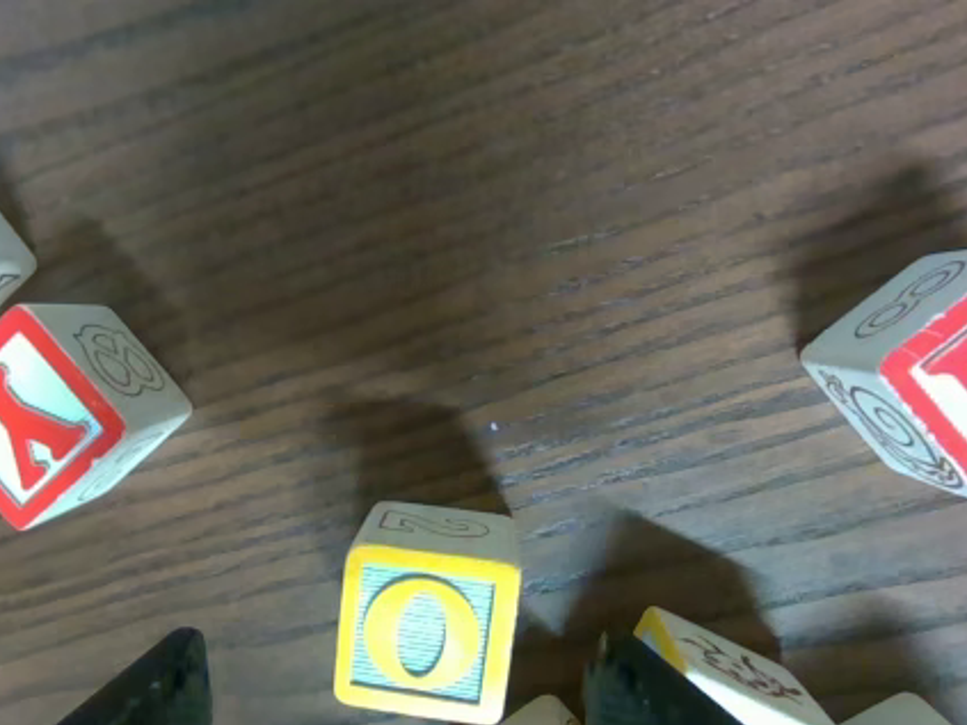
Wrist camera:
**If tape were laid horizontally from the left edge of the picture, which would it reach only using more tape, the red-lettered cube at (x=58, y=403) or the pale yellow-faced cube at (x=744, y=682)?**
the pale yellow-faced cube

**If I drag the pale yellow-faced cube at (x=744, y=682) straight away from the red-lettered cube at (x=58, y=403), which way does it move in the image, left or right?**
right

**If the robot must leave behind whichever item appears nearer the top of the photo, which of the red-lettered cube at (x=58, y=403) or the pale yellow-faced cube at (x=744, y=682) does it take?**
the pale yellow-faced cube

